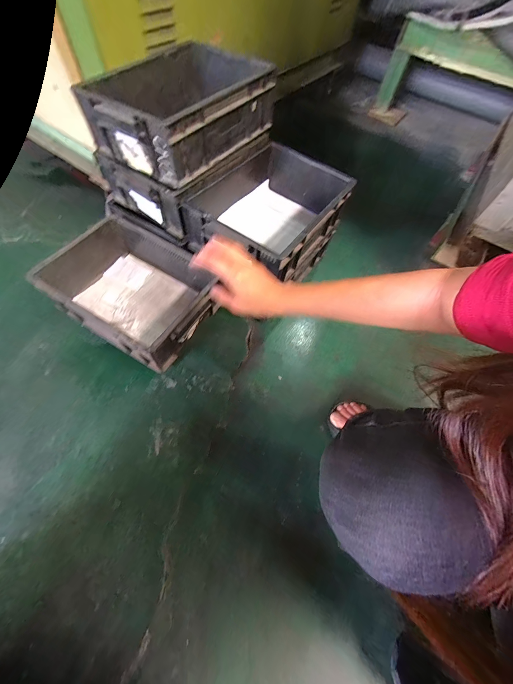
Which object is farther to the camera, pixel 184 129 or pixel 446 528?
pixel 184 129

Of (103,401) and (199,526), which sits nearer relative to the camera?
(199,526)

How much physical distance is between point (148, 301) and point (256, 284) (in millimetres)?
415

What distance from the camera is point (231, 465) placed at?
523 mm

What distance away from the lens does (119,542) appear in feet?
1.486

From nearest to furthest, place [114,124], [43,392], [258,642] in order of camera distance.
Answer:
[258,642]
[114,124]
[43,392]

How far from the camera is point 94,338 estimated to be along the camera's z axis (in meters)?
0.629

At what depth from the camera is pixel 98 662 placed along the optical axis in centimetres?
37.5

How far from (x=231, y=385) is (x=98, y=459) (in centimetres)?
29.2

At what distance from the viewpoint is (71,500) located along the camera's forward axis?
0.477 metres

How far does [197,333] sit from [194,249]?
20.0 cm

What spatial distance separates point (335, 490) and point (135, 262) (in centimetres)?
73.7

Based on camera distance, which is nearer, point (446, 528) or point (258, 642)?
point (446, 528)

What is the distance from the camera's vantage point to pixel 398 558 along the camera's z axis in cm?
17.7

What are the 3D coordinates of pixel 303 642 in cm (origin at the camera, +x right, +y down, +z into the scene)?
(7.5, 47.5, 42.5)

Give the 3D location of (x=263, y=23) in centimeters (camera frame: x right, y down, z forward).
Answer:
(3.0, -128.5, 108.4)

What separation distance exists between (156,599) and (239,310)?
1.541 feet

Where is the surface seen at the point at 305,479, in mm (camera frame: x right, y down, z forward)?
(93, 263, 515)

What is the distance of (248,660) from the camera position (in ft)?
1.336

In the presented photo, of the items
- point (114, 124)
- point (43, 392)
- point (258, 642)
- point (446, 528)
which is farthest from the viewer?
point (43, 392)

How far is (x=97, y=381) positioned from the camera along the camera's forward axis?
0.586 metres

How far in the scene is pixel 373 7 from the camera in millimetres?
1183

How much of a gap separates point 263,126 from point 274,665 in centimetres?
103.7
